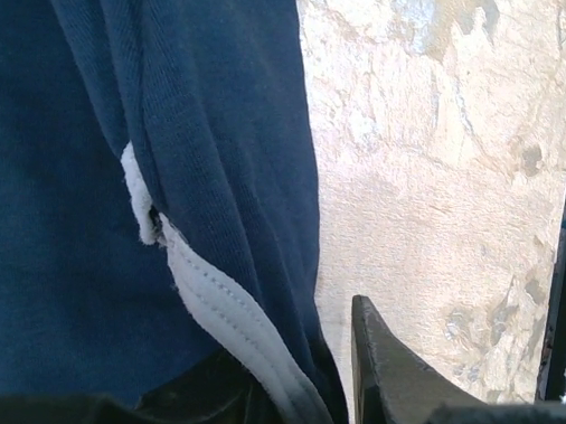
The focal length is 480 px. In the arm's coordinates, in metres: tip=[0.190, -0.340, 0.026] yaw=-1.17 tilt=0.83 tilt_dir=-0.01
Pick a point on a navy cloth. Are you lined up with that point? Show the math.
Navy cloth: at (119, 48)
Going straight down, the gripper lands at: (304, 288)
Error right in the picture: about -0.056 m
Error up in the picture: about 0.066 m
Picture right, in the arm's axes = (cos(yaw), sin(yaw)) = (cos(-1.17), sin(-1.17)) = (0.390, -0.921)
Picture up, in the arm's axes = (-sin(yaw), cos(yaw)) = (0.921, 0.390)
Move = error right * picture right + error up * picture up = -0.056 * (0.390, -0.921) + 0.066 * (0.921, 0.390) = (0.039, 0.077) m
Goal = tip + move = (0.190, -0.340) + (0.039, 0.077) = (0.229, -0.263) m
Length of the move = sqrt(0.039^2 + 0.077^2) = 0.086 m
Lined up (within 0.02 m)? 0.086 >= 0.02, so no
